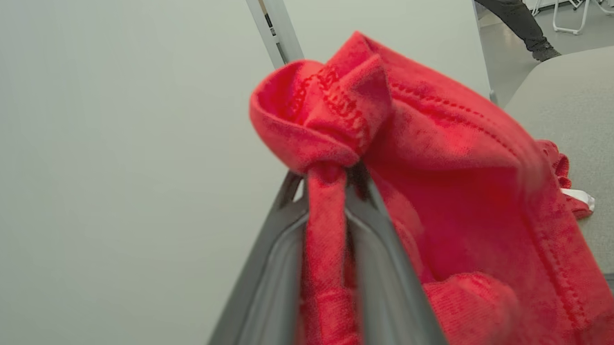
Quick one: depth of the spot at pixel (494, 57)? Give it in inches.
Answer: It's 99.8 in away.
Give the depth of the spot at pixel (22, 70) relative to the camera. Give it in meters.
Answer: Roughly 0.433 m from the viewpoint.
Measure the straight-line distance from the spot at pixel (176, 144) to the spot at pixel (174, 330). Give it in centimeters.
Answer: About 32.4 cm, straight-line.
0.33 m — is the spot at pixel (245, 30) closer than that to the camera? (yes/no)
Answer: No
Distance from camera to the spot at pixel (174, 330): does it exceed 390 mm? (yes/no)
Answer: Yes
